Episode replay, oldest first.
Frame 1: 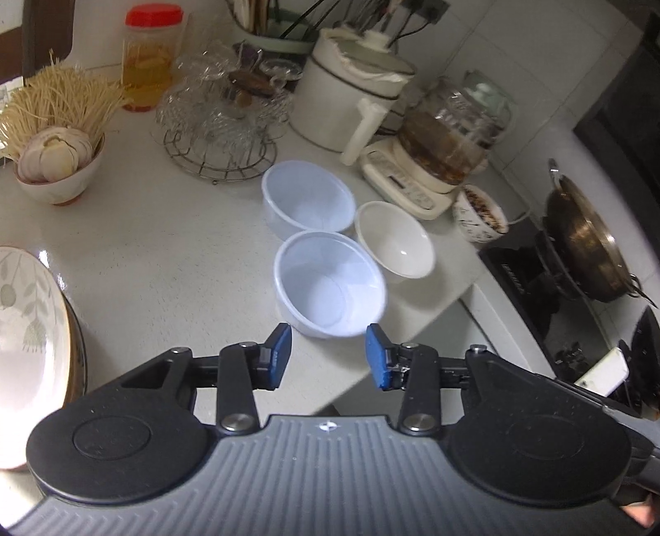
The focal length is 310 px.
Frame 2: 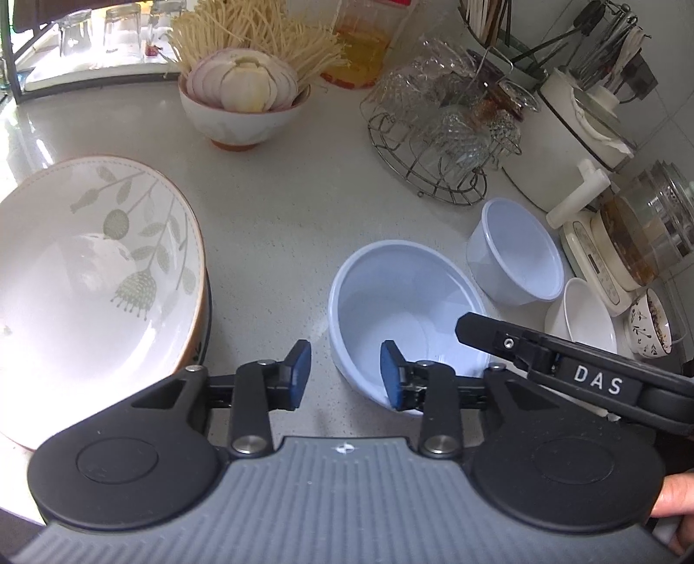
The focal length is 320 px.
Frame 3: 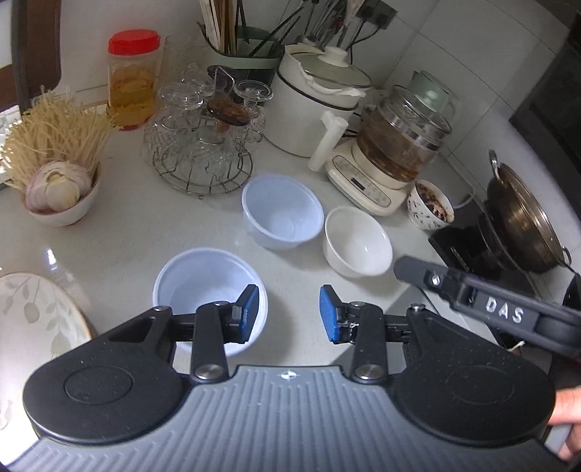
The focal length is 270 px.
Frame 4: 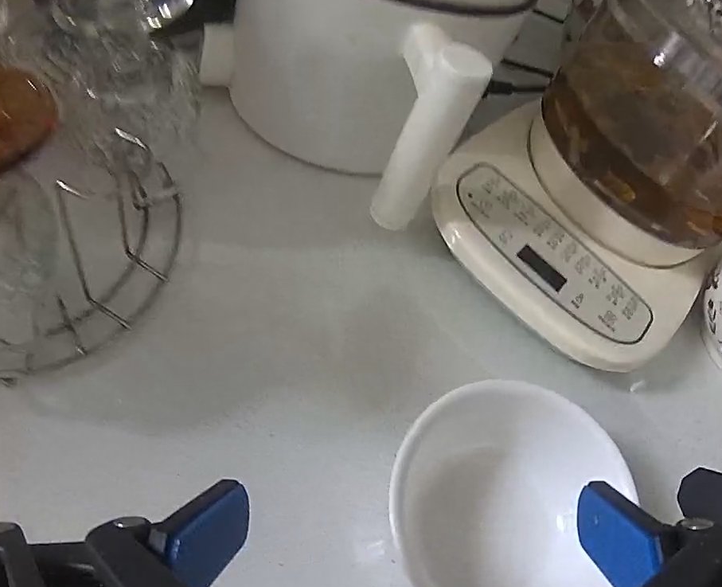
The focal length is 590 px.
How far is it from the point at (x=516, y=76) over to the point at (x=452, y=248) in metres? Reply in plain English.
I'd say 0.241 m.
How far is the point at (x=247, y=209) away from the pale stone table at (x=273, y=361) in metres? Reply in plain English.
That's roughly 0.097 m.
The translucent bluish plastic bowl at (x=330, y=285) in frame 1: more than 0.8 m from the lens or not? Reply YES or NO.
NO
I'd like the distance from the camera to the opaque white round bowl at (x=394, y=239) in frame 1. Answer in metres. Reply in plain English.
It's about 0.435 m away.
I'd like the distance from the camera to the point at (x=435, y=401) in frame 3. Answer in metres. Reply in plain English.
0.045 m or so.
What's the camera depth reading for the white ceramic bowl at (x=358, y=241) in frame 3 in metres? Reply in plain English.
Maybe 0.448 m.
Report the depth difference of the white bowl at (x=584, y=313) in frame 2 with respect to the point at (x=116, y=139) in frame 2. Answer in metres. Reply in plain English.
The white bowl at (x=584, y=313) in frame 2 is farther by 0.079 m.
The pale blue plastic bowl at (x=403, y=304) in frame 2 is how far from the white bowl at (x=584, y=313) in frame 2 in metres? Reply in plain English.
Somewhere around 0.268 m.
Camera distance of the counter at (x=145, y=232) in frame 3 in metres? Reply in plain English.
Close to 0.321 m.
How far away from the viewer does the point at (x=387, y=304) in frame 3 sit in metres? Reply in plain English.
I'd say 0.406 m.
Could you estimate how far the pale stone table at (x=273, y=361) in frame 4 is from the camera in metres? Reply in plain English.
Somewhere near 0.291 m.
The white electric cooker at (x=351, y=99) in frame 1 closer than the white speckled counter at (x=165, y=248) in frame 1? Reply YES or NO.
NO
